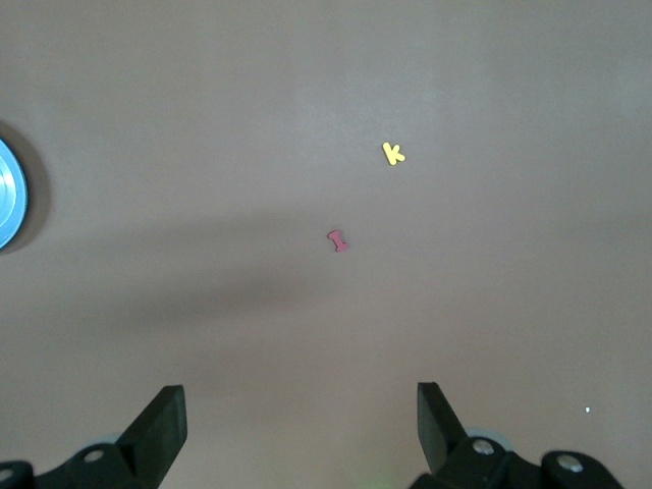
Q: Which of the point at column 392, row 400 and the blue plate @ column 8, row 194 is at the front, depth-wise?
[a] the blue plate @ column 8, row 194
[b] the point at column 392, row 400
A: a
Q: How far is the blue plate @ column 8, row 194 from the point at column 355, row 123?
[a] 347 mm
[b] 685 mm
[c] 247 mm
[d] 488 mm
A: d
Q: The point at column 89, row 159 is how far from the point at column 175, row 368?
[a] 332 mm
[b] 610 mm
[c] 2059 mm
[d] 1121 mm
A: a
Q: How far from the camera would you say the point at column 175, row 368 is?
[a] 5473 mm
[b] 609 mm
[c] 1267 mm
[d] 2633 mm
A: b
